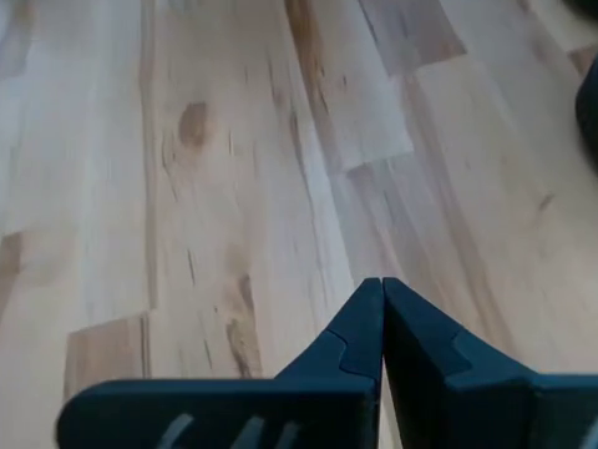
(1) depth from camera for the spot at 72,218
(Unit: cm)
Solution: 22.3 cm
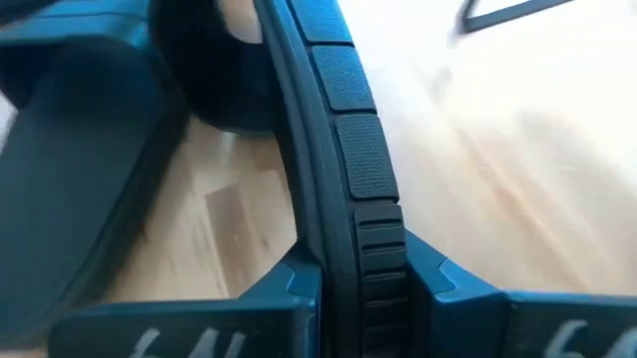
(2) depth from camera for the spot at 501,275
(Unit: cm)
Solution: 15.9 cm
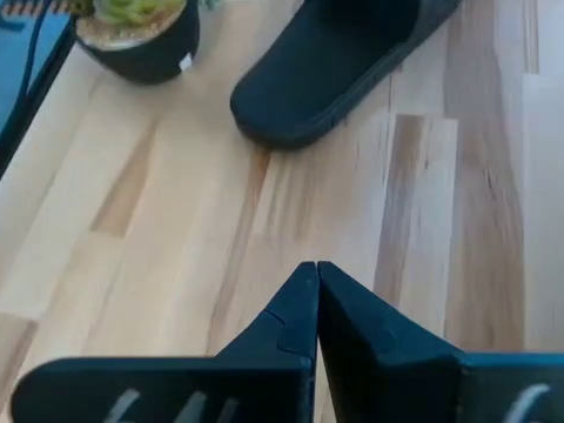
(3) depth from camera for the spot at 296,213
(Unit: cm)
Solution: 26.6 cm
